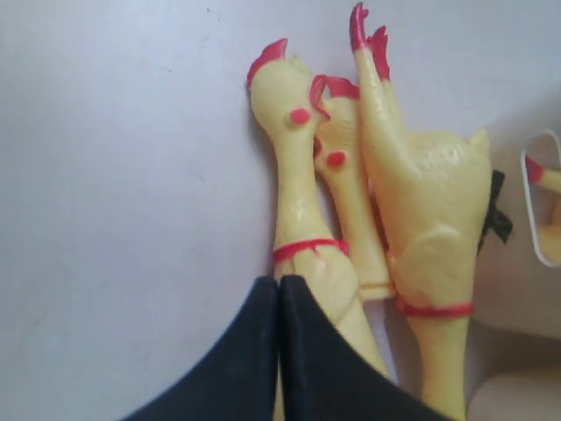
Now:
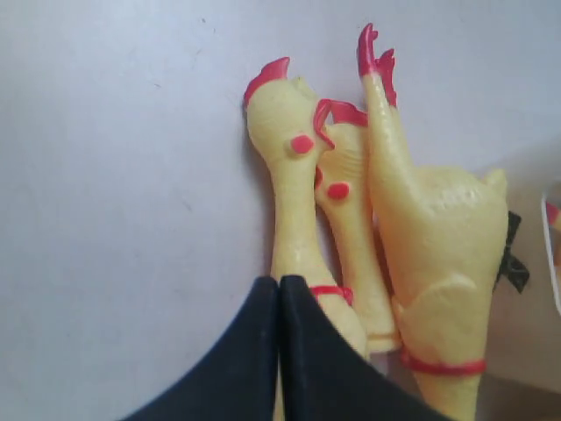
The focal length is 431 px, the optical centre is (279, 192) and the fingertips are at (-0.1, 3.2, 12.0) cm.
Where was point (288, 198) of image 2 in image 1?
[289, 165]
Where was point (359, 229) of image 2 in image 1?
[356, 193]
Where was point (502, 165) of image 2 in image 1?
[488, 128]
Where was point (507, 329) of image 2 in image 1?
[495, 279]
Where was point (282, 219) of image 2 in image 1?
[284, 184]
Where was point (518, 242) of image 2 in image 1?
[502, 197]
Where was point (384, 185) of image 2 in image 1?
[375, 150]
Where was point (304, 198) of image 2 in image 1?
[304, 164]
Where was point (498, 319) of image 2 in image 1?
[486, 270]
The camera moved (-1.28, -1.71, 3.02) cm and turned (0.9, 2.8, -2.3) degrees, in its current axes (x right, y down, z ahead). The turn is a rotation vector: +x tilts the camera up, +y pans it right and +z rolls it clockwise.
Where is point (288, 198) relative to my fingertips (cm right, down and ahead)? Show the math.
In image 1: (289, 165)
Lens distortion: small
With the camera's turn undone = (289, 165) rotated by (-0.9, -2.8, 2.3) degrees = (269, 172)
Parallax in y = 172 − 198 = -26 px
Pixels from centre = 172 − 192 = -20 px
Depth = (focal length × move down − pixels from centre × move ahead) ÷ parallax = (431 × (-1.71) − (-20) × 3.02) ÷ (-26) = (-737.01 − (-60.4)) ÷ (-26) = -676.61 ÷ (-26) = 26.0 cm
Right of the camera = (x − centre x) × depth ÷ focal length = (288 − 279) × 26.0 ÷ 431 = 0.5 cm
Down from the camera = (y − centre y) × depth ÷ focal length = (198 − 192) × 26.0 ÷ 431 = 0.4 cm
From the fingertips = (right, down, depth) − fingertips = (0.5, 0.4, 26.0) − (-0.1, 3.2, 12.0) = (0.6, -2.8, 14.0) cm
Would the fingertips close on that exact spot? no
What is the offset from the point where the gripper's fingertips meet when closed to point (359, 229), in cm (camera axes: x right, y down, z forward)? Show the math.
In image 1: (356, 193)
Lens distortion: small
With the camera's turn undone = (356, 193) rotated by (-0.9, -2.8, 2.3) degrees = (334, 202)
Parallax in y = 202 − 229 = -27 px
Pixels from centre = 202 − 192 = 10 px
Depth = (focal length × move down − pixels from centre × move ahead) ÷ parallax = (431 × (-1.71) − 10 × 3.02) ÷ (-27) = (-737.01 − 30.2) ÷ (-27) = -767.21 ÷ (-27) = 28.4 cm
Right of the camera = (x − centre x) × depth ÷ focal length = (359 − 279) × 28.4 ÷ 431 = 5.3 cm
Down from the camera = (y − centre y) × depth ÷ focal length = (229 − 192) × 28.4 ÷ 431 = 2.4 cm
From the fingertips = (right, down, depth) − fingertips = (5.3, 2.4, 28.4) − (-0.1, 3.2, 12.0) = (5.4, -0.8, 16.4) cm
Would the fingertips close on that exact spot? no
